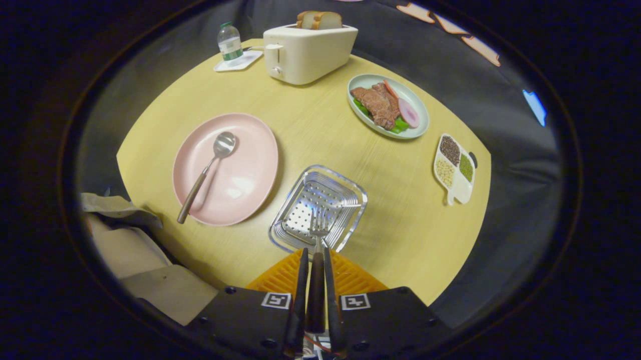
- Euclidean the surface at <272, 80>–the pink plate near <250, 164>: 25.1 cm
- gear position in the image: not in the image
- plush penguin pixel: not in the image
